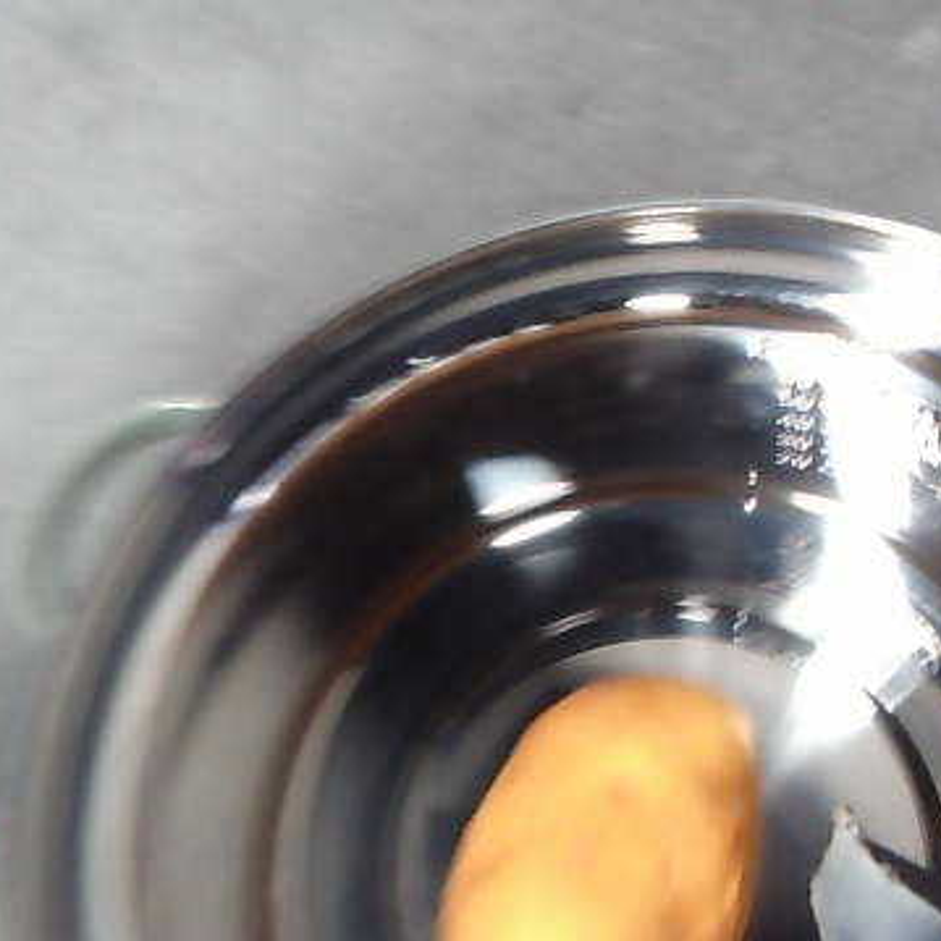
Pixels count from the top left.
measured fingertip distance to the orange-brown potato at <598, 895> (mm): 101
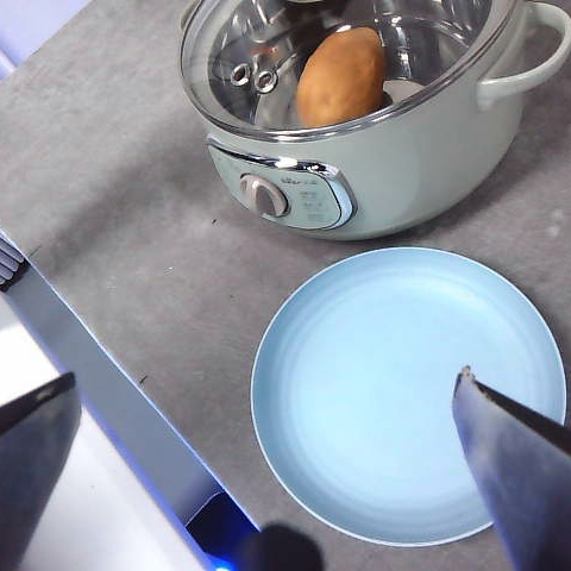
measured fingertip distance to the steamer at <378, 132> (mm): 231
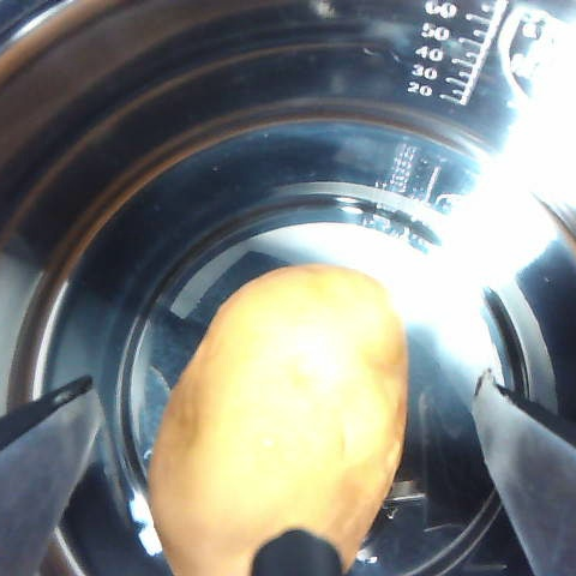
measured fingertip distance to the potato at <285, 414> (mm): 23
